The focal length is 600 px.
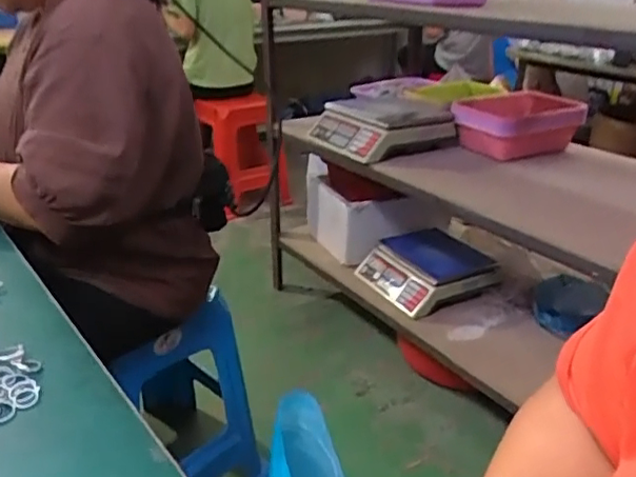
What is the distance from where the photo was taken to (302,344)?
1629 mm

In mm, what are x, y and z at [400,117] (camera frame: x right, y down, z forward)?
(184, -270, 1337)

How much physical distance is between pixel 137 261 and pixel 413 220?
883 mm

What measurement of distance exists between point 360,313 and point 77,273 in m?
0.97

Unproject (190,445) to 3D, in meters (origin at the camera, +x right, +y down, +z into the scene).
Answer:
(-0.329, 0.534, 1.531)

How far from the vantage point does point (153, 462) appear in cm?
43.2

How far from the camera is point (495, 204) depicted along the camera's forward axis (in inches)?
46.06

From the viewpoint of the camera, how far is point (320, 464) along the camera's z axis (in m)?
0.65

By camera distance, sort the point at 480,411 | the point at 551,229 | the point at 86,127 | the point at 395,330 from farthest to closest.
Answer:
the point at 395,330 > the point at 480,411 > the point at 551,229 > the point at 86,127

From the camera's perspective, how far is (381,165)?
1298 millimetres

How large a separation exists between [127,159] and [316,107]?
68.75 inches

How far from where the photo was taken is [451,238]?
160.2 cm

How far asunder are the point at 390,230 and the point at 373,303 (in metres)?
0.21

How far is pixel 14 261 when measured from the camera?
2.332ft

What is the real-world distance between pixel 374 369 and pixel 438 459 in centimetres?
31.8

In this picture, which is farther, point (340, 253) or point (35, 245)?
point (340, 253)

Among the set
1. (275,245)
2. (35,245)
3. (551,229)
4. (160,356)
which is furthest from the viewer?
(275,245)

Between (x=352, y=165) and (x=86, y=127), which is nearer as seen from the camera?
(x=86, y=127)

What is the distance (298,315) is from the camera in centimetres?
174.0

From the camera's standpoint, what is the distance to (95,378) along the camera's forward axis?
52.1 cm

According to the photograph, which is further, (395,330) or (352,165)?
(395,330)

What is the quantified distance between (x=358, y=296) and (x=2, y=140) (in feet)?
3.34

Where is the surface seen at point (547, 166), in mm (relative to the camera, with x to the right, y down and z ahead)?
(473, -148, 1242)
